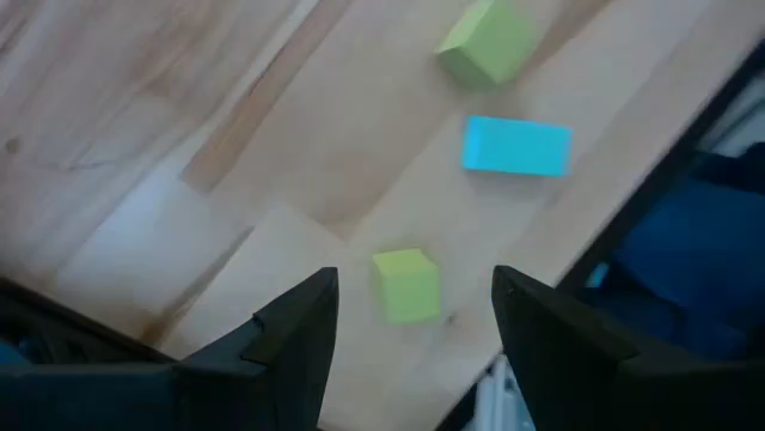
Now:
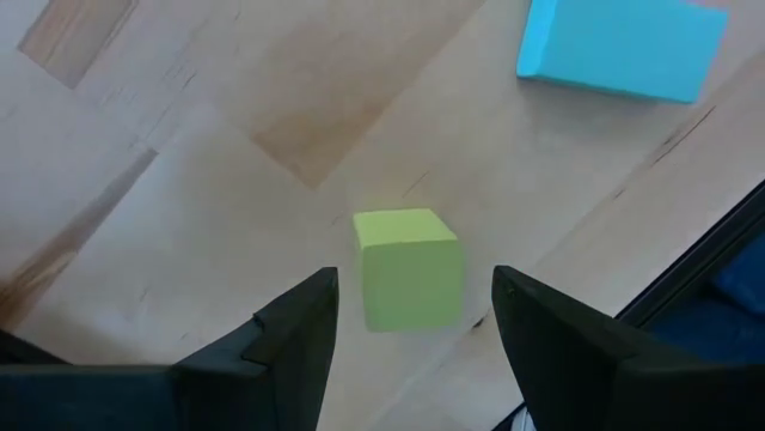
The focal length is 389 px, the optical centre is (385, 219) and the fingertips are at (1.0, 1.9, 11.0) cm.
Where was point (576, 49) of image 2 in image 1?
[496, 156]
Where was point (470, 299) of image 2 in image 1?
[445, 303]
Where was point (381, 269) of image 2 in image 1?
[392, 288]
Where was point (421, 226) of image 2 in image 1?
[415, 260]
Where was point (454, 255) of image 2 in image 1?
[436, 277]
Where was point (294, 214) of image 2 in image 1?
[335, 259]
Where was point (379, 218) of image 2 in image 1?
[389, 256]
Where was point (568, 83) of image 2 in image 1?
[493, 172]
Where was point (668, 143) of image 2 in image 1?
[551, 199]
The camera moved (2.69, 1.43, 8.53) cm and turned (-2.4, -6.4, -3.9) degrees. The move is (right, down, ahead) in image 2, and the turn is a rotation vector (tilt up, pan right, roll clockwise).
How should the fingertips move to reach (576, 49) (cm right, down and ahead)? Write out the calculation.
Same point in image 1: (496, 156)
Lens distortion: small
Corrected for the turn = (496, 156) rotated by (2.4, 6.4, 3.9) degrees = (551, 146)
Disparity in y = 146 − 49 = 97 px
Pixels from centre = 146 − 219 = -73 px
Depth = (focal length × move down − pixels from centre × move ahead) / disparity = (389 × 1.43 − (-73) × 8.53) / 97 = (556.27 − (-622.69)) / 97 = 1178.96 / 97 = 12.2 cm
Right of the camera = (x − centre x) × depth / focal length = (576 − 385) × 12.2 / 389 = 6.0 cm
Down from the camera = (y − centre y) × depth / focal length = (49 − 219) × 12.2 / 389 = -5.3 cm
From the fingertips = (right, down, depth) − fingertips = (6.0, -5.3, 12.2) − (1.0, 1.9, 11.0) = (5.0, -7.2, 1.2) cm
Between the fingers? no
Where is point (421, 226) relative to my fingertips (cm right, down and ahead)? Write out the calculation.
Same point in image 1: (415, 260)
Lens distortion: small
Corrected for the turn = (415, 260) rotated by (2.4, 6.4, 3.9) degrees = (457, 248)
Disparity in x = 457 − 421 = 36 px
Pixels from centre = 457 − 385 = 72 px
Depth = (focal length × move right − pixels from centre × move ahead) / disparity = (389 × 2.69 − 72 × 8.53) / 36 = (1046.41 − 614.16) / 36 = 432.25 / 36 = 12.0 cm
Right of the camera = (x − centre x) × depth / focal length = (421 − 385) × 12.0 / 389 = 1.1 cm
Down from the camera = (y − centre y) × depth / focal length = (226 − 219) × 12.0 / 389 = 0.2 cm
From the fingertips = (right, down, depth) − fingertips = (1.1, 0.2, 12.0) − (1.0, 1.9, 11.0) = (0.1, -1.7, 1.0) cm
Between the fingers? no
